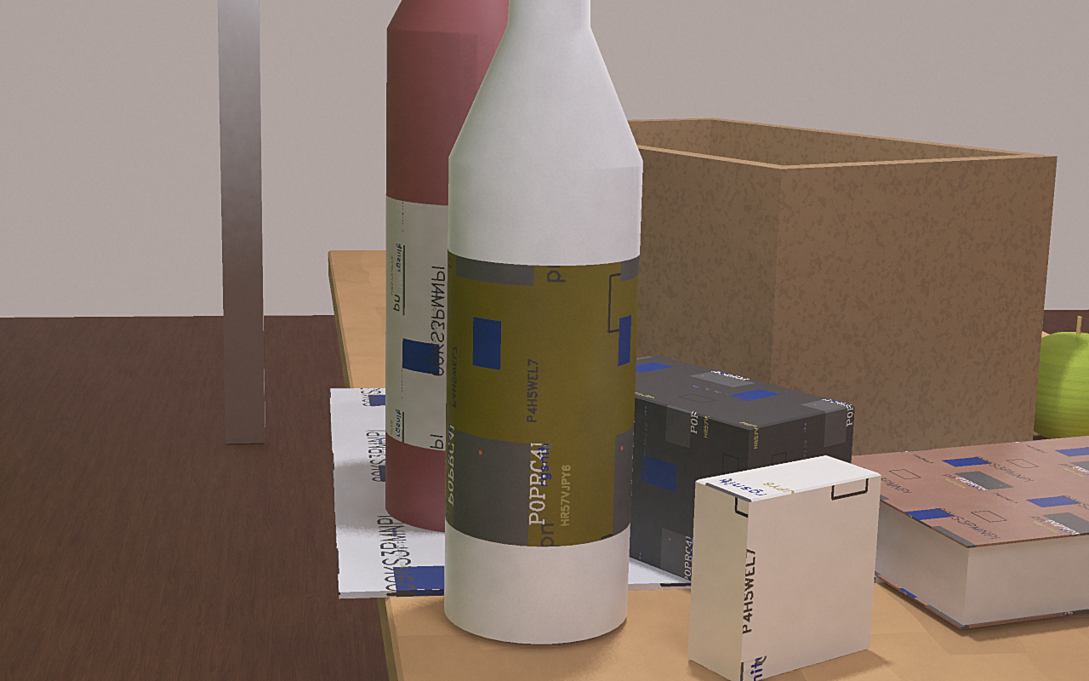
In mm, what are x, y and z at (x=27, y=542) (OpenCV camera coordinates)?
(-985, 385, 3073)

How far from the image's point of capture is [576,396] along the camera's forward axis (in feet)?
2.014

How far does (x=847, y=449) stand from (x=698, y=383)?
0.248ft

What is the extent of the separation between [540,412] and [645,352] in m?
0.281

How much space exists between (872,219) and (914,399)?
4.19 inches

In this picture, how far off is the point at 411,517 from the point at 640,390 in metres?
0.130

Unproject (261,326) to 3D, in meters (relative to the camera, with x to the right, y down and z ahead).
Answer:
(-0.654, -0.032, 3.727)

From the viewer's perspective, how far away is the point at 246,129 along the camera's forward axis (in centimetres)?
363.1

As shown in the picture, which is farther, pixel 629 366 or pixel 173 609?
pixel 173 609

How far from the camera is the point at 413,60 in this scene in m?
0.726

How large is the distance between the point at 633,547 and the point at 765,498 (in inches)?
5.81

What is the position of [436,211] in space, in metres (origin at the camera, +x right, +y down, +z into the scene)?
(-0.049, -0.059, 0.733)

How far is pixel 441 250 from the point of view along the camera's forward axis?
73.5cm

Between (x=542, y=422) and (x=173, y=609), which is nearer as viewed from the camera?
(x=542, y=422)

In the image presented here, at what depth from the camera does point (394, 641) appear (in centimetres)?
64.2

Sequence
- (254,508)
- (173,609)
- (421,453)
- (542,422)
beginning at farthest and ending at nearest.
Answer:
1. (254,508)
2. (173,609)
3. (421,453)
4. (542,422)

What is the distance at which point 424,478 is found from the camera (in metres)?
0.761

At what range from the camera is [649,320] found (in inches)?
34.69

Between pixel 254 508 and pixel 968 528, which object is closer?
pixel 968 528

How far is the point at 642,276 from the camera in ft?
2.896

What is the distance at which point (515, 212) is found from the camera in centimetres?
59.9

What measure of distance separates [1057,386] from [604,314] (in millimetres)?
418

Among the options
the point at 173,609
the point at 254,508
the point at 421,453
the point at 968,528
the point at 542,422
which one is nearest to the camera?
the point at 542,422
